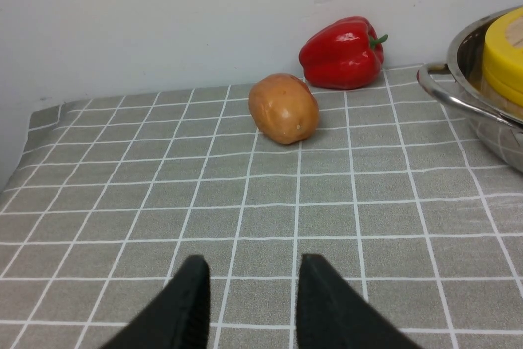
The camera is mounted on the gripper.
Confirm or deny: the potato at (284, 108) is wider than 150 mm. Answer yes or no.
no
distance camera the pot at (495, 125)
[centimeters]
32.8 cm
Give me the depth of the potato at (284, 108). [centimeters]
41.0 cm
